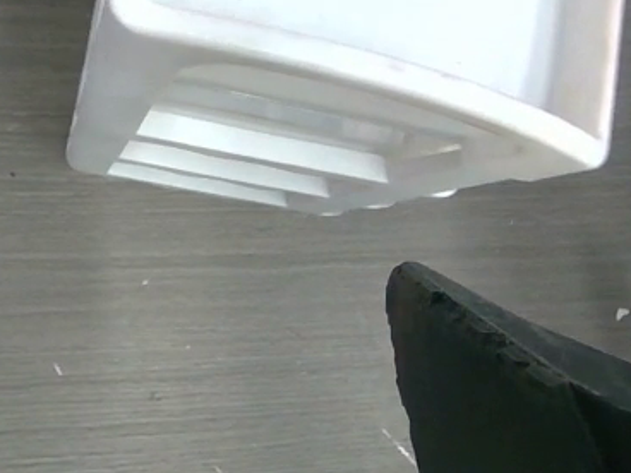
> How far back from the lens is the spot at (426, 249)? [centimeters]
~48.9cm.
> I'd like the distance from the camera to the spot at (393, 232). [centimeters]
~48.2cm.
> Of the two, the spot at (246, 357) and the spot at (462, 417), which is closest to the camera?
The spot at (462, 417).
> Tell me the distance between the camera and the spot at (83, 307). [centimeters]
~41.2cm.
